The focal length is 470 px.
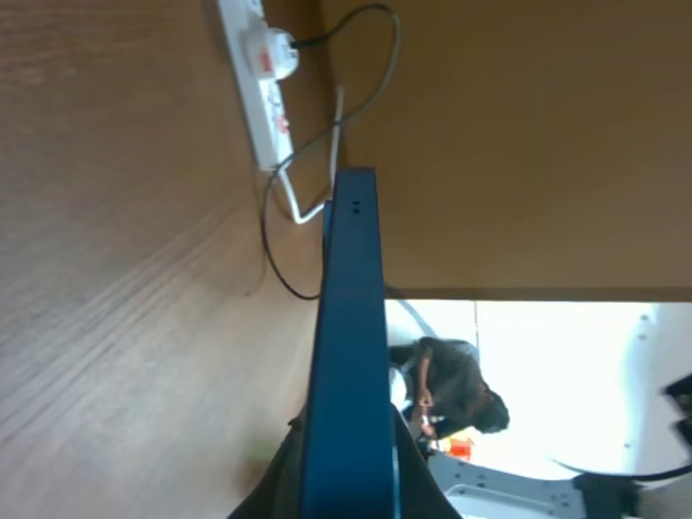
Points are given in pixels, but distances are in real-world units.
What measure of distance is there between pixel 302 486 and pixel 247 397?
1.504 feet

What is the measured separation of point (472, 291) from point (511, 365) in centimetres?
241.3

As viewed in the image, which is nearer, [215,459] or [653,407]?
[215,459]

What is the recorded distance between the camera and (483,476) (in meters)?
0.58

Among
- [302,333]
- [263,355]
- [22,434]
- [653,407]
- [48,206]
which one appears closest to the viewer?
[22,434]

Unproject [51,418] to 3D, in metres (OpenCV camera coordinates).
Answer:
(-0.170, 0.092, 0.274)

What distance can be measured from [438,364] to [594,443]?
139.7cm

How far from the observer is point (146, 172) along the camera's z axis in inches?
14.36

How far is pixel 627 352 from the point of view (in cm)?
293.7

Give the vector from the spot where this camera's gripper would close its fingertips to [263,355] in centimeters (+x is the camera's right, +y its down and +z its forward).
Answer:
(-9.7, 7.7, 44.8)

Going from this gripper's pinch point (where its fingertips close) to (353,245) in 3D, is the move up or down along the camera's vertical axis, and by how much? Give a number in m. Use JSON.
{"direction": "up", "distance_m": 0.037}

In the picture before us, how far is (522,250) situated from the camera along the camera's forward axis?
95.0 centimetres

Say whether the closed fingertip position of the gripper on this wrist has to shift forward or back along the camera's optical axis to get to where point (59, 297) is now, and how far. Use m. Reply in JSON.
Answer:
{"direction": "forward", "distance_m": 0.190}

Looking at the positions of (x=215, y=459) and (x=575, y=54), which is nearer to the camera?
(x=215, y=459)

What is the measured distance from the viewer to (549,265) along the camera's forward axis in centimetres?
95.3

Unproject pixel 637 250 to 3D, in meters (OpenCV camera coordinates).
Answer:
(0.573, -0.018, 0.893)

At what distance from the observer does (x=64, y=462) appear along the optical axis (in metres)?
0.28

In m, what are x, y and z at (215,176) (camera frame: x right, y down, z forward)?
(-0.127, -0.081, 0.462)

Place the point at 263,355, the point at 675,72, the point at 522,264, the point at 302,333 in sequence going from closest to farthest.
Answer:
the point at 263,355 → the point at 302,333 → the point at 675,72 → the point at 522,264

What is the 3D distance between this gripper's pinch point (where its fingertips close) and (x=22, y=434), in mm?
247

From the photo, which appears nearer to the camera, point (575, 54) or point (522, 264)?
point (575, 54)

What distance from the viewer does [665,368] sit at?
2907 mm

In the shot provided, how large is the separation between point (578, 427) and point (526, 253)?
9.545 feet

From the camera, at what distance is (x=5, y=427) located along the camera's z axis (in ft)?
0.81

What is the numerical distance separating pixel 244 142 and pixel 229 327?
0.20 meters

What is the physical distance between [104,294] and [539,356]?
3209mm

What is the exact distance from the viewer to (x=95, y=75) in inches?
12.64
